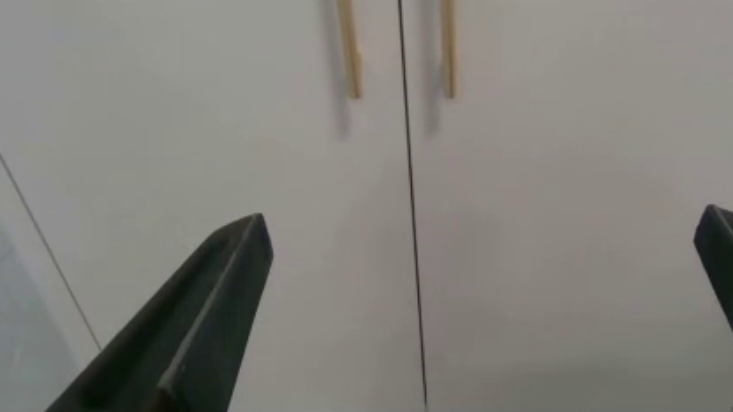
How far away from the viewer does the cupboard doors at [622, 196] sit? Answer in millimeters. 491 millimeters
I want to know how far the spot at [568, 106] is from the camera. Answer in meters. 0.454 meters
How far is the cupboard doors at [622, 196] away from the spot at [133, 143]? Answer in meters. 0.429 meters
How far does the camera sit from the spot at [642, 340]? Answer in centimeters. 57.8 centimeters
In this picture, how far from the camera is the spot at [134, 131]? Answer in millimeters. 519 millimeters
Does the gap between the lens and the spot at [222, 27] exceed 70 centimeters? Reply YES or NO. NO
